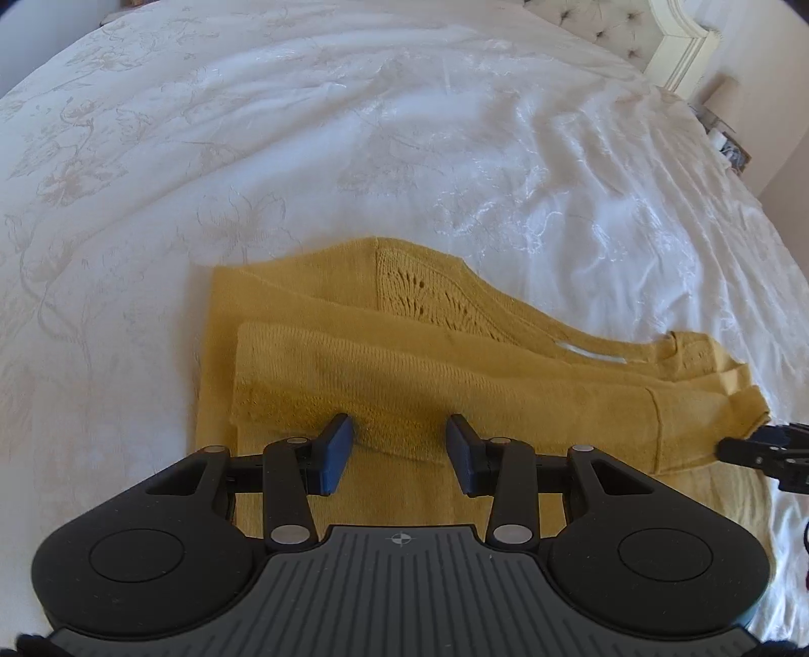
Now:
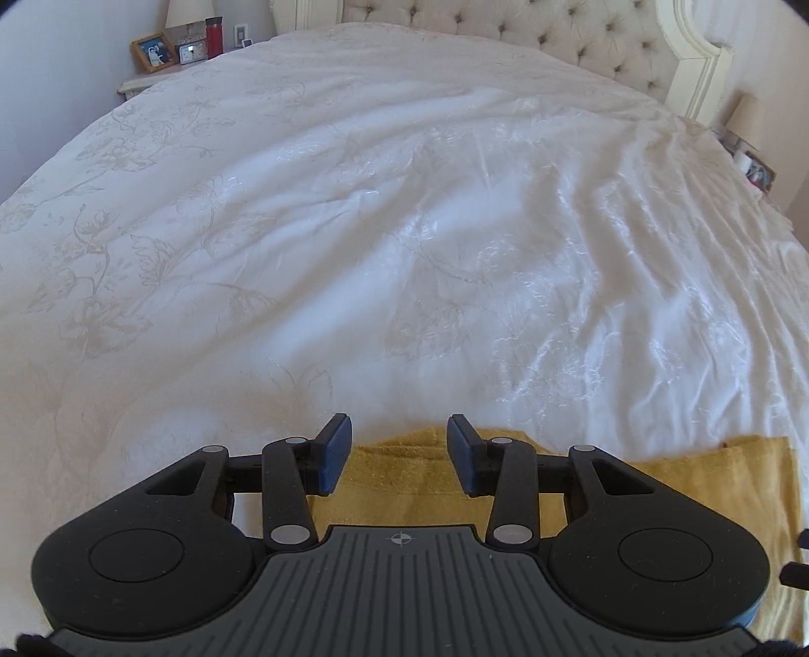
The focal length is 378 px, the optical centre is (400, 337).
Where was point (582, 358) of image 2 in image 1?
[524, 221]
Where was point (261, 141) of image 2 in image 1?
[242, 47]
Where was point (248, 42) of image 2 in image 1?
out of view
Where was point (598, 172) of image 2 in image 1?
[559, 104]
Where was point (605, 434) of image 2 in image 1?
[546, 285]
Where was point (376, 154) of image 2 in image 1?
[347, 61]
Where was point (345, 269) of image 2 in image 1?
[308, 131]
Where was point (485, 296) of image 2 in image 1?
[434, 162]
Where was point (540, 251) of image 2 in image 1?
[490, 143]
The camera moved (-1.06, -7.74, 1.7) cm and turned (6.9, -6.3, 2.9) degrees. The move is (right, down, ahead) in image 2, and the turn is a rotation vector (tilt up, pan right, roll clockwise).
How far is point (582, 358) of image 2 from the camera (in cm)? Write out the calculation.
Match in image 1: (524, 221)
Lens distortion: too large to triangulate
Estimated depth ≈ 25.0 cm
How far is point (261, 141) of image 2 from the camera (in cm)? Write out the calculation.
Match in image 1: (242, 47)
Lens distortion: too large to triangulate
Estimated depth ≈ 37.7 cm
